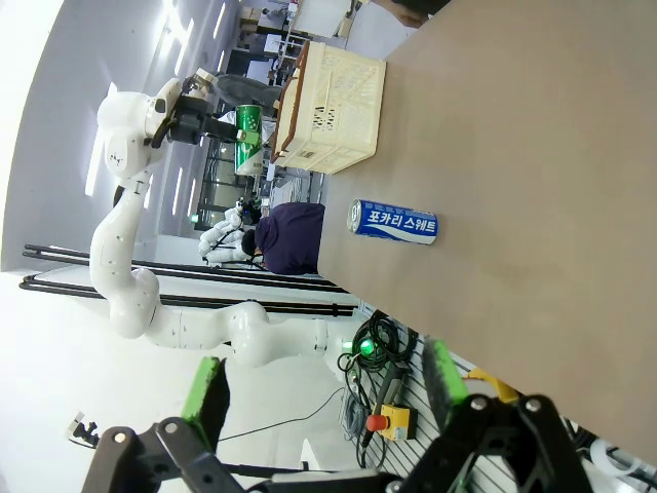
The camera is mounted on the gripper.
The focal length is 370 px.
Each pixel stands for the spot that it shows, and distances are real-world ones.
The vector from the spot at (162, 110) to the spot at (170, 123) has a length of 32 mm.
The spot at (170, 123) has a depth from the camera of 627 mm.
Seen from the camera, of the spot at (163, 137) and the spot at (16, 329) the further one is the spot at (16, 329).
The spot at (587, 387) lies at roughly 256 mm from the camera.
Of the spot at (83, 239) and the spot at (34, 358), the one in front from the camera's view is the spot at (34, 358).
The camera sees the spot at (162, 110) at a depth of 602 mm.
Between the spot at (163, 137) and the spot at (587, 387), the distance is 744 mm.
